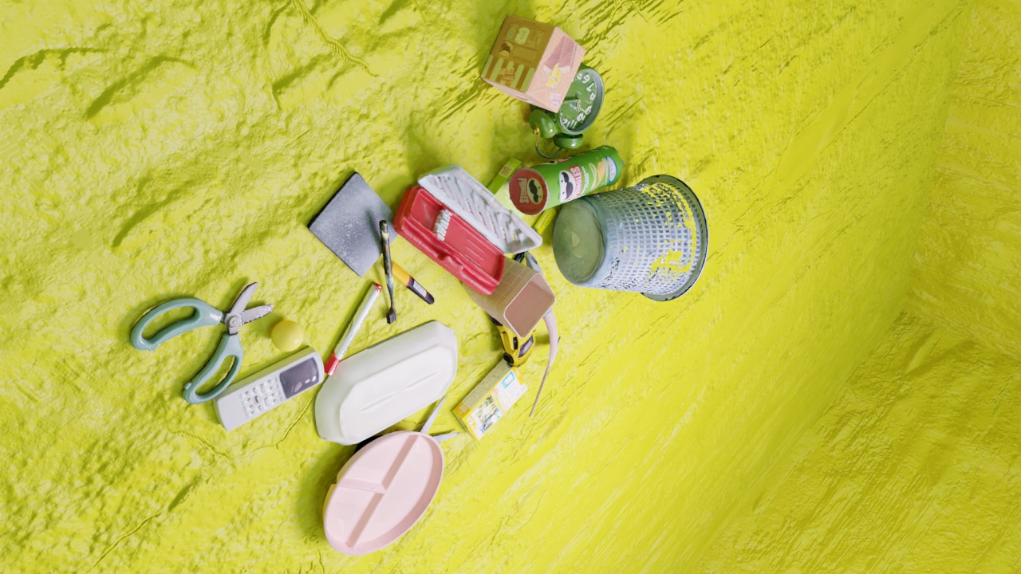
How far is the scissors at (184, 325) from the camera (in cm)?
88.2
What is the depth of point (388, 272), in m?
1.011
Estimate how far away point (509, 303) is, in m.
1.113
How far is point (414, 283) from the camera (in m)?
1.069
